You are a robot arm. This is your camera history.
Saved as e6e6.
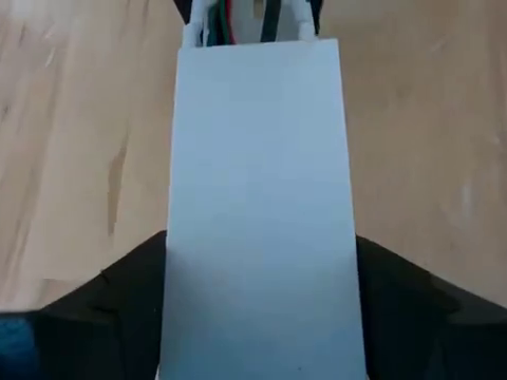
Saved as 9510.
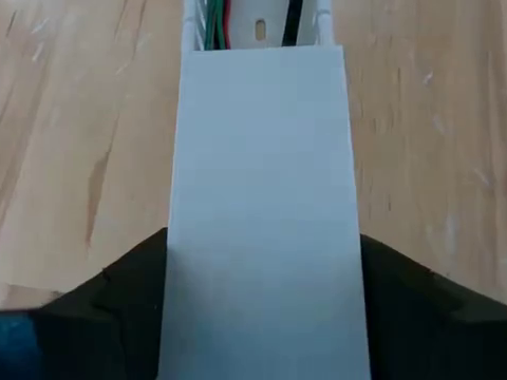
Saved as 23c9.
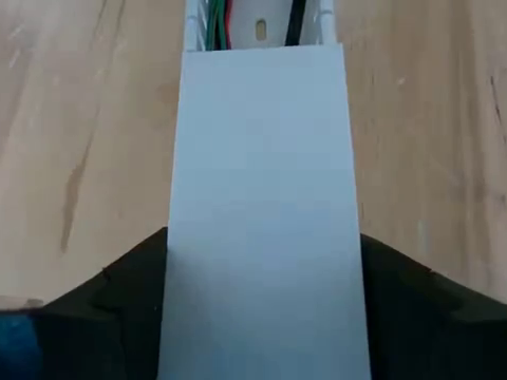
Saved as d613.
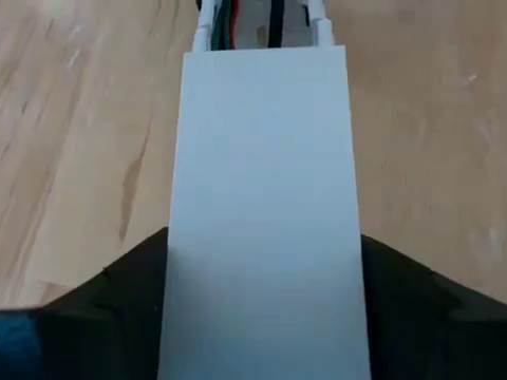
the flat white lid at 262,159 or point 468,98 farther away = point 468,98
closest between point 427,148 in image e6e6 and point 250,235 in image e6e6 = point 250,235 in image e6e6
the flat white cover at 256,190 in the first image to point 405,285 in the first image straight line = 4.0 centimetres
